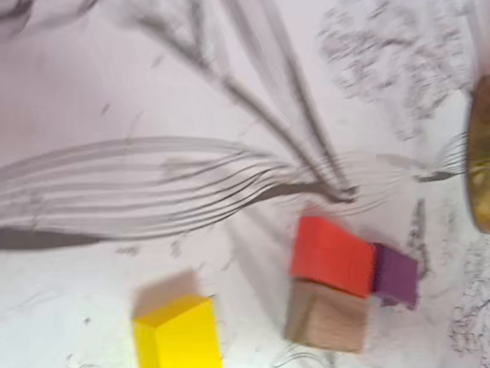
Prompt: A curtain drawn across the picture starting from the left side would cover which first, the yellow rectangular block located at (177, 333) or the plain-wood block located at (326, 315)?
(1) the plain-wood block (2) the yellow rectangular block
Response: (2)

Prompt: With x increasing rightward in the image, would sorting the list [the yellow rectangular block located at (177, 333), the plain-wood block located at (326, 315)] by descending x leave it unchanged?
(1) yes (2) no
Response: (2)

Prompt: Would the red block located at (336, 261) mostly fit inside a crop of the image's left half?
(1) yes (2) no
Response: (2)

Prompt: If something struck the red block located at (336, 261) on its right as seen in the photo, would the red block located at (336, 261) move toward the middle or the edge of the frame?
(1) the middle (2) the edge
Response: (1)

